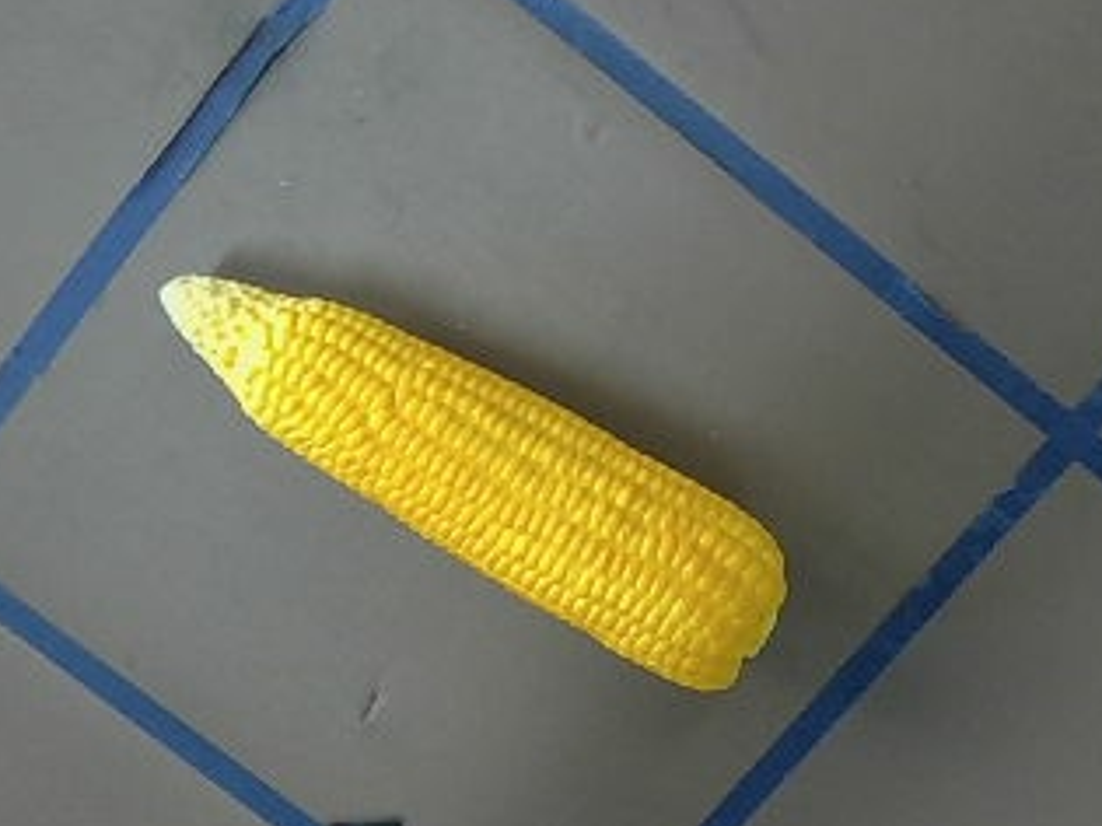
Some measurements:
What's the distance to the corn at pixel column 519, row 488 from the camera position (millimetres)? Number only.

416

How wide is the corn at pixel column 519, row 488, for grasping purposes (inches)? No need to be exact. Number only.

2

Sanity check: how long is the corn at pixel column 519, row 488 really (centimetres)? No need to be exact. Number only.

18

